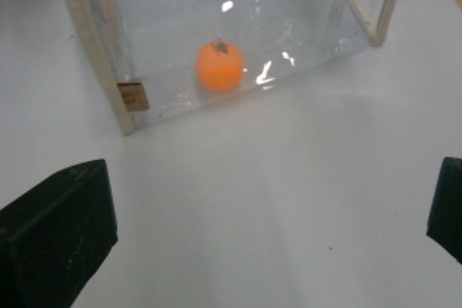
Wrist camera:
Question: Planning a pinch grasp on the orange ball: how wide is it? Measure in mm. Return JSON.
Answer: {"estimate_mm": 40}

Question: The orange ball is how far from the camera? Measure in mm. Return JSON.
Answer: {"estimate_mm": 271}

